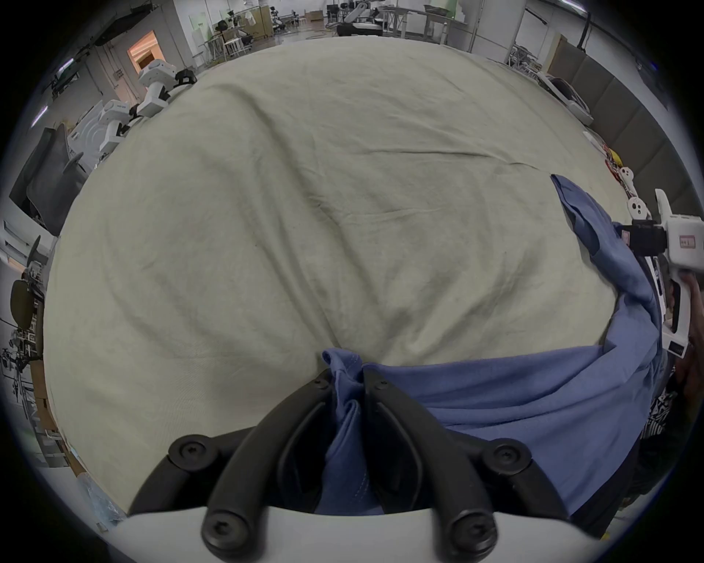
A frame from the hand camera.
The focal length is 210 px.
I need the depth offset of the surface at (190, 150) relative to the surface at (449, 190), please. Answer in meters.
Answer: ~0.027 meters.
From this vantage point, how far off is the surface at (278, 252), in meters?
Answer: ~0.105 meters.
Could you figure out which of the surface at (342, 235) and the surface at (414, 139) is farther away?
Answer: The surface at (414, 139).
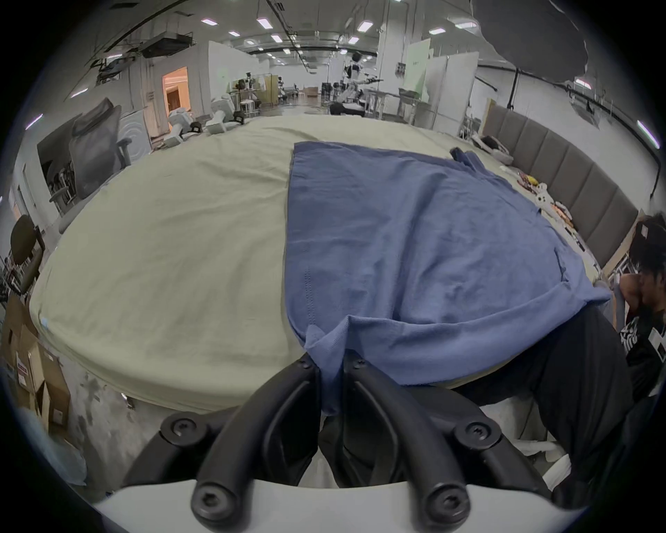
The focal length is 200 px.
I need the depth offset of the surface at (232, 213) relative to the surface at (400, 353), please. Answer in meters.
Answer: ~0.095 meters.
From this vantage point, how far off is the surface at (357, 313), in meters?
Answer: ~0.134 meters.
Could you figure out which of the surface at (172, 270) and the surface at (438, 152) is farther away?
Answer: The surface at (438, 152).
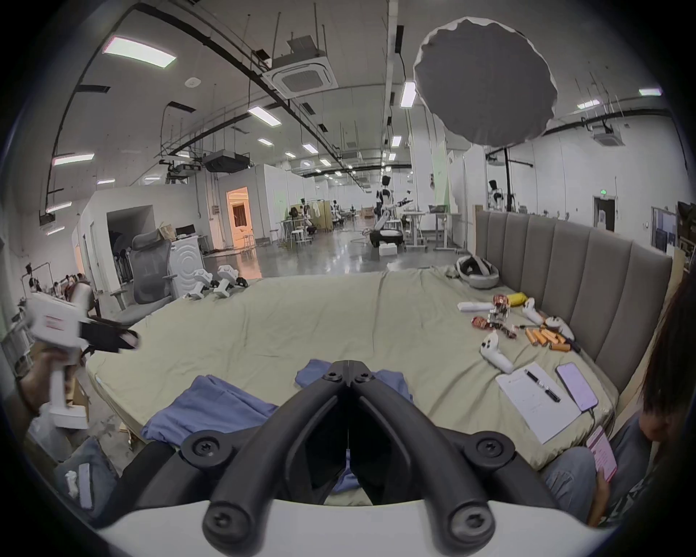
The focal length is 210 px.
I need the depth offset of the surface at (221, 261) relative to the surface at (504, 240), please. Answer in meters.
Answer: ~4.319 meters.
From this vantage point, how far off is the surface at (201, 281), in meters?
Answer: ~1.131 meters.
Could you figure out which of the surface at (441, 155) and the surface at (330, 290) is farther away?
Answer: The surface at (441, 155).
